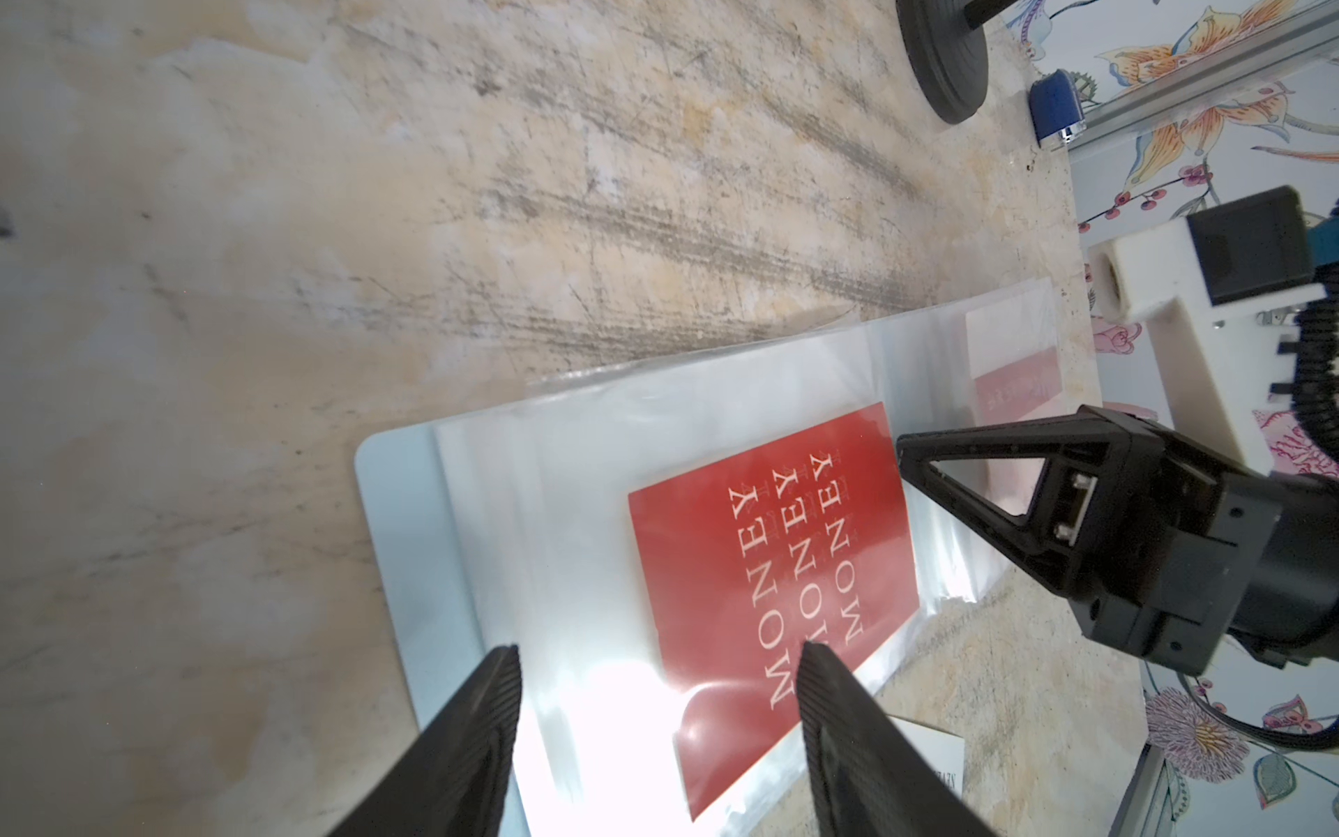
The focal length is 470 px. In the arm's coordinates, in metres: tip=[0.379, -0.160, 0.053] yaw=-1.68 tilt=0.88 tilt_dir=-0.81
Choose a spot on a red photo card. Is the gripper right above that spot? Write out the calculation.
Red photo card: at (774, 538)
Spot straight below the gripper: (590, 637)
Error right in the image: about 0.065 m
Error up in the image: about 0.019 m
Image right, in the arm's axes = (cos(yaw), sin(yaw)) = (cos(-1.68), sin(-1.68)) = (-0.109, -0.994)
Image up, in the arm's axes = (-sin(yaw), cos(yaw)) = (0.994, -0.109)
Move = error right * image right + error up * image up = 0.065 * (-0.109, -0.994) + 0.019 * (0.994, -0.109) = (0.012, -0.067) m
New position = tip + move = (0.379, -0.160) + (0.012, -0.067) = (0.391, -0.227) m
Length of the move = sqrt(0.012^2 + (-0.067)^2) = 0.068 m
Lined up (within 0.02 m)? 0.068 >= 0.02, so no
